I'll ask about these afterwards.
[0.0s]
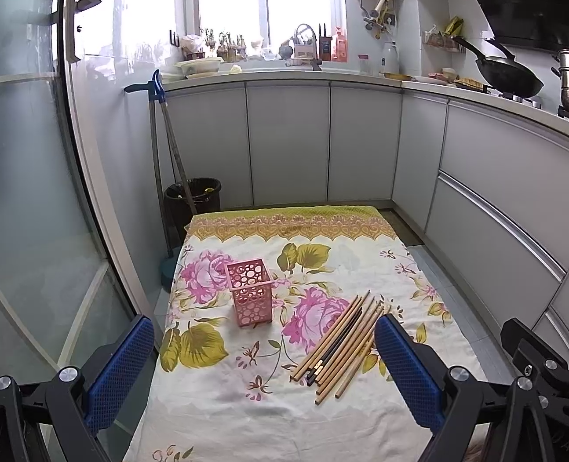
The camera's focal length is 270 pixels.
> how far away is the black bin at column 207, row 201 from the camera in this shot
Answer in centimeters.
108.9 cm
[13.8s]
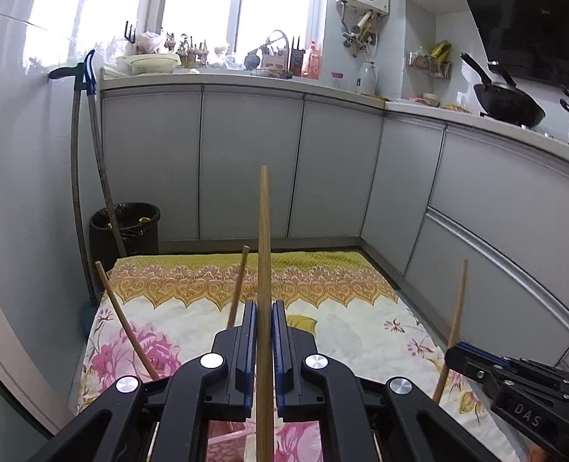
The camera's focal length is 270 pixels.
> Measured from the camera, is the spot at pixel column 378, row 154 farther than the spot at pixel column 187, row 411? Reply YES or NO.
YES
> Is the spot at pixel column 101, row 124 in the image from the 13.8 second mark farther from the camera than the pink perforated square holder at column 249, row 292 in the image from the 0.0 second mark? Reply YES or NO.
YES
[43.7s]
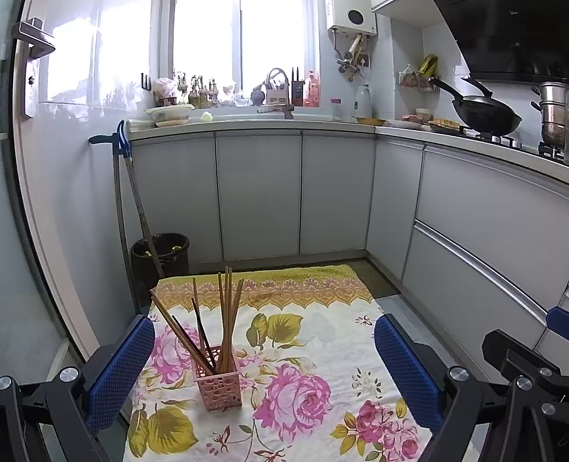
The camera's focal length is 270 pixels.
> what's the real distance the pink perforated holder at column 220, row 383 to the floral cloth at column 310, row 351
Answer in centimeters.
23.6 cm
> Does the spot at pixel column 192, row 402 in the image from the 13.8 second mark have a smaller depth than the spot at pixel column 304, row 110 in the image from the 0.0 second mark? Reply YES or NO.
YES
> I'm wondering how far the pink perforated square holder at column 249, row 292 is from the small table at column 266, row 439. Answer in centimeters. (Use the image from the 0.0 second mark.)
24.7 cm
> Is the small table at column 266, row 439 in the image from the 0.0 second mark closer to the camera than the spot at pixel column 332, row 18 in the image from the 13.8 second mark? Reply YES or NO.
YES
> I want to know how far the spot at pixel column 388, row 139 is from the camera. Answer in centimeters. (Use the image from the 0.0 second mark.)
134.1 cm
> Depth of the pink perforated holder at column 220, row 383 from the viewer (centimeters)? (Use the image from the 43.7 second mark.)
38.0 cm
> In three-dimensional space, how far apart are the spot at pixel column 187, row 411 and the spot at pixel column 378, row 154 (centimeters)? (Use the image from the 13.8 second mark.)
132.4 cm
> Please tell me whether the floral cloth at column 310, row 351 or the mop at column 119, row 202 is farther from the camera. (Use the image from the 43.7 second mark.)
The mop
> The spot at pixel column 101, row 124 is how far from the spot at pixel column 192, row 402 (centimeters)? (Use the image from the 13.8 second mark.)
110.8 cm
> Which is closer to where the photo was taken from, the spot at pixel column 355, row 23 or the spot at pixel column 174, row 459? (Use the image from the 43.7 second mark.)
The spot at pixel column 174, row 459
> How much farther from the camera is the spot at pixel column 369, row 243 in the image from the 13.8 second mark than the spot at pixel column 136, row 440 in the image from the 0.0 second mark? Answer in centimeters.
106.4 cm
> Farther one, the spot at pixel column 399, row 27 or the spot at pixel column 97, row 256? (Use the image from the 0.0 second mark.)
The spot at pixel column 399, row 27
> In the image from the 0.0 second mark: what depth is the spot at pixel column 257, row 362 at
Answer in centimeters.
42.0 cm
